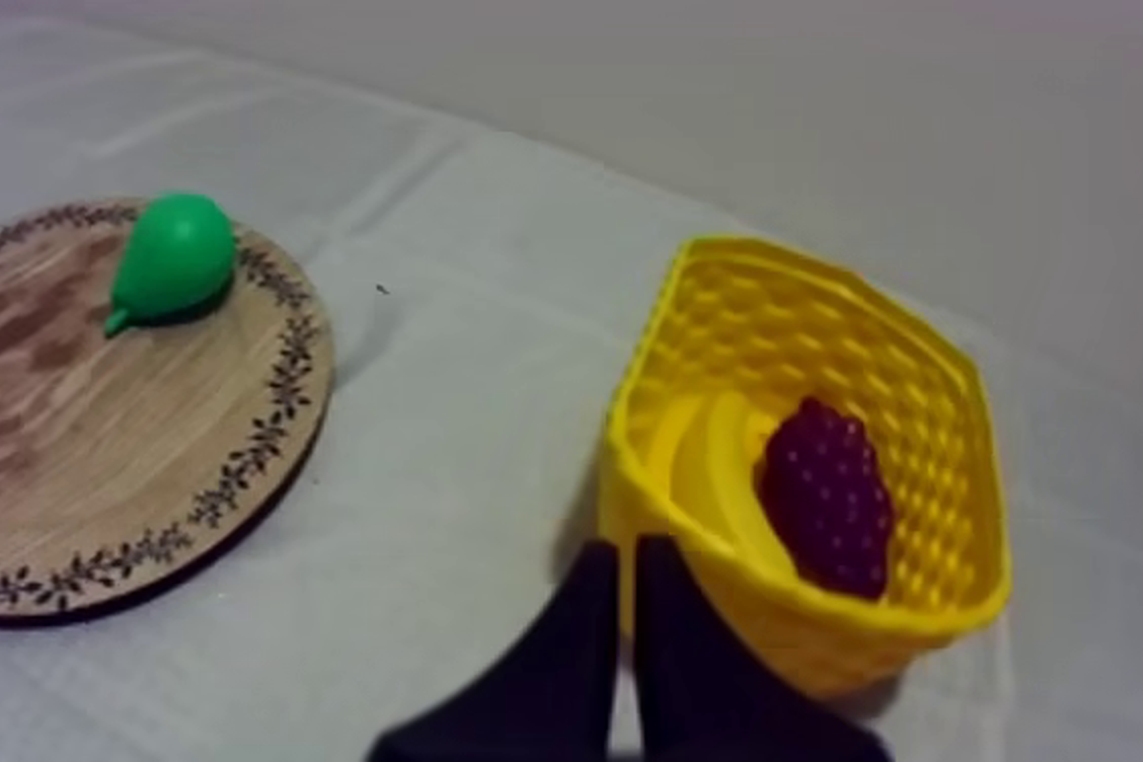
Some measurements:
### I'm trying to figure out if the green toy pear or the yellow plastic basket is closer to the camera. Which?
The green toy pear.

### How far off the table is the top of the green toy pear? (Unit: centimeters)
About 6.0 centimeters.

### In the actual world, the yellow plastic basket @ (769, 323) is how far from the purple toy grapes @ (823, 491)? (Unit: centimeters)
About 10.6 centimeters.

